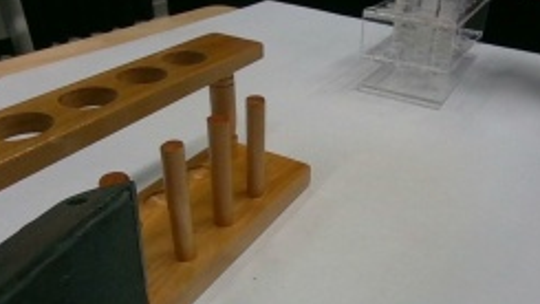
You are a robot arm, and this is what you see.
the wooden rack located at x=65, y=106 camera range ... 7.8 inches.
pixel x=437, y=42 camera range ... 16.5 inches.
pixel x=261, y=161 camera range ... 10.0 inches.
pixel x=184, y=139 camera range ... 14.0 inches.
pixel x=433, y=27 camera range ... 15.4 inches.
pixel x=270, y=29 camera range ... 23.8 inches.
